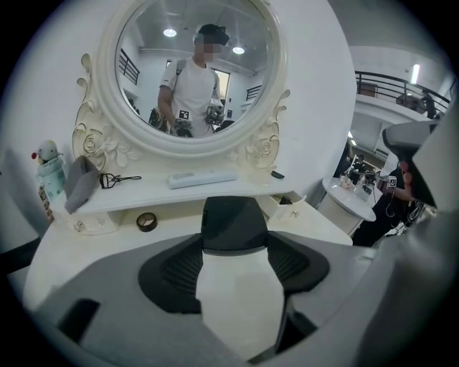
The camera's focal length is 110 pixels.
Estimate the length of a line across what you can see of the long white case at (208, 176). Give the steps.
Real size ≈ 18.2 cm
Endpoints: (167, 182), (236, 173)
Apparent size = √((236 − 167)² + (182 − 173)²) = 70 px
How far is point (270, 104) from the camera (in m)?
0.289
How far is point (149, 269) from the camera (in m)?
0.034
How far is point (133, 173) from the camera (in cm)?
22.7
